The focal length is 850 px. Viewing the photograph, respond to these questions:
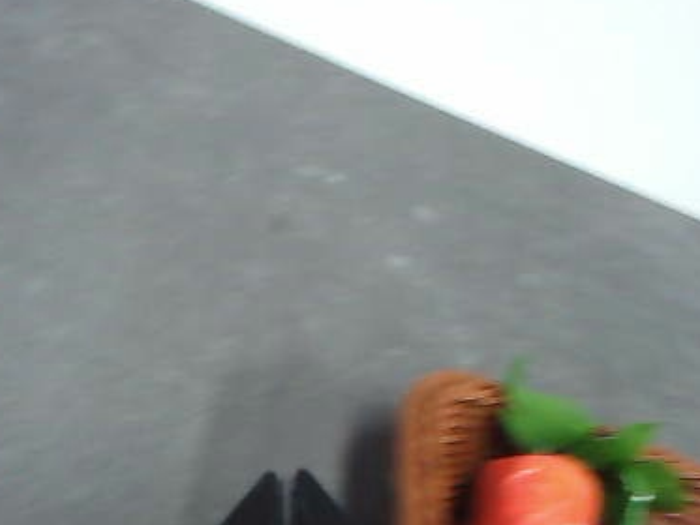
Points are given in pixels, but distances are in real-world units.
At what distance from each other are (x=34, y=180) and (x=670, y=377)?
401 millimetres

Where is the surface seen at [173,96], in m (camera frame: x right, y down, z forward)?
(-0.119, -0.112, 0.573)

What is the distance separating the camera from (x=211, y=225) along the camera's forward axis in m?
0.470

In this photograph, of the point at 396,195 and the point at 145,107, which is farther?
the point at 396,195

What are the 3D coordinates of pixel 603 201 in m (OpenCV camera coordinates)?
(0.216, -0.052, 0.749)

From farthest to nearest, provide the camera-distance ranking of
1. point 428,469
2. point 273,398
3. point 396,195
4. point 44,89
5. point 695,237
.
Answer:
point 695,237
point 396,195
point 44,89
point 273,398
point 428,469

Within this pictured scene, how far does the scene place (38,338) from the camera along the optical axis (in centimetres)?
35.1

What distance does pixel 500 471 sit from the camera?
31.1cm

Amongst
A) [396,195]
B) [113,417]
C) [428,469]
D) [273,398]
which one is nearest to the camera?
[428,469]

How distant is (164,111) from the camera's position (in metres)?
0.551

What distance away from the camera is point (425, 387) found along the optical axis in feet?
1.059

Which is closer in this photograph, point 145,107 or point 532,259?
point 145,107

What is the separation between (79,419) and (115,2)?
42.4 centimetres

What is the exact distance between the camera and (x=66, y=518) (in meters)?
0.291

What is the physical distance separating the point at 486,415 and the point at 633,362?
245 millimetres

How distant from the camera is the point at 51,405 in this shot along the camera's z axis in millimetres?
326

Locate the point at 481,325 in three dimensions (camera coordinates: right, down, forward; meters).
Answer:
(0.077, 0.037, 0.507)

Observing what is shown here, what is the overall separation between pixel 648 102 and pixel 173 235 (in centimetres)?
48.1

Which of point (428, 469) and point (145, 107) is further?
point (145, 107)

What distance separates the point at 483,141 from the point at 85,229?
417 millimetres

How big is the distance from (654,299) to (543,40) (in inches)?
9.41

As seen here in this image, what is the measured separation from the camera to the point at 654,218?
0.771 m

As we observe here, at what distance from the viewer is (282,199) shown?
20.68 inches
